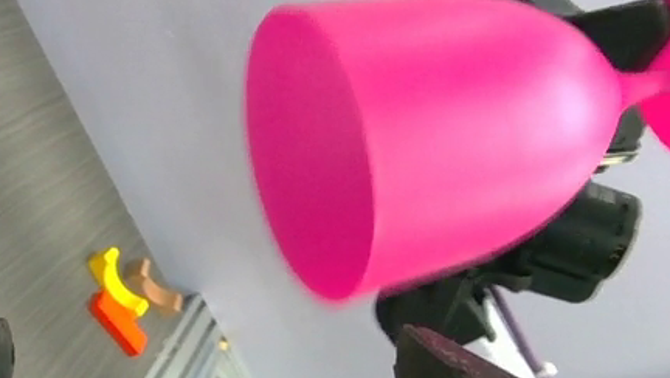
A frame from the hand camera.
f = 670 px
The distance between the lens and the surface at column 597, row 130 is 20 centimetres.
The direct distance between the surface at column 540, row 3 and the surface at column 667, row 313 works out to 54 centimetres.
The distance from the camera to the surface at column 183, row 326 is 79 centimetres.
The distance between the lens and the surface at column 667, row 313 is 78 centimetres.
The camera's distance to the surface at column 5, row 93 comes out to 63 centimetres.
